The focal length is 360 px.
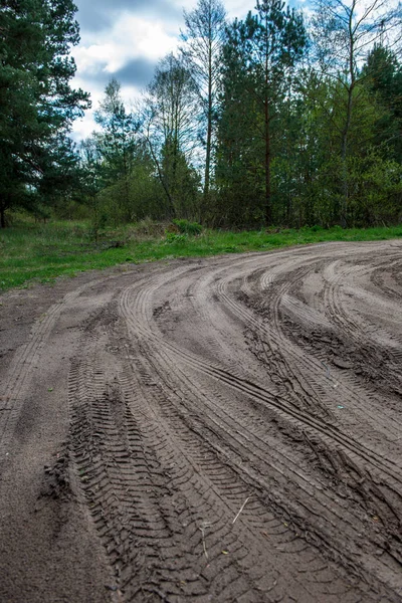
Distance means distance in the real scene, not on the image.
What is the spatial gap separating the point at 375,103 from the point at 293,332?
19423mm

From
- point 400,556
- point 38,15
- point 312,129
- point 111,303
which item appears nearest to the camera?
point 400,556

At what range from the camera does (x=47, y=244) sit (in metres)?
14.5

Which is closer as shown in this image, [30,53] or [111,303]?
[111,303]

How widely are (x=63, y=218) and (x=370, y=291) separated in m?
27.5

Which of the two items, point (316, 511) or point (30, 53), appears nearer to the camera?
point (316, 511)

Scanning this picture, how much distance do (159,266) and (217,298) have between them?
3726mm

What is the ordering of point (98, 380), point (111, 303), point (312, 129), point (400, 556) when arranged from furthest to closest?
1. point (312, 129)
2. point (111, 303)
3. point (98, 380)
4. point (400, 556)

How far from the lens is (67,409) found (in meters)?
2.64

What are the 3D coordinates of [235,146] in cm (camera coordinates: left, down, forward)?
(-180, -807, 1853)

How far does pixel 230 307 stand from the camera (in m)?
5.16

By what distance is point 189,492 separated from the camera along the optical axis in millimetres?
1854

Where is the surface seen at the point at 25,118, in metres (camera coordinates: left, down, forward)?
(6.18, -6.46, 12.57)

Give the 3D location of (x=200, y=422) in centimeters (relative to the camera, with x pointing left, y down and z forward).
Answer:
(0, 82, 243)

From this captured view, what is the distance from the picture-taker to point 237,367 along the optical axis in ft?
10.6

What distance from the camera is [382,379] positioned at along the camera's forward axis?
9.45 feet

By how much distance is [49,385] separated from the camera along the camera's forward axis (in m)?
3.04

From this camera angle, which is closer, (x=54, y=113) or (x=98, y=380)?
(x=98, y=380)

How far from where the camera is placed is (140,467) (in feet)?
6.67

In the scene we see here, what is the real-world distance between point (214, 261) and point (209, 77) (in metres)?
14.4

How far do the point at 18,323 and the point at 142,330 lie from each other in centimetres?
184

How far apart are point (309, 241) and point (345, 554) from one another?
12.1 metres

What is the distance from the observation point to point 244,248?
11680 millimetres
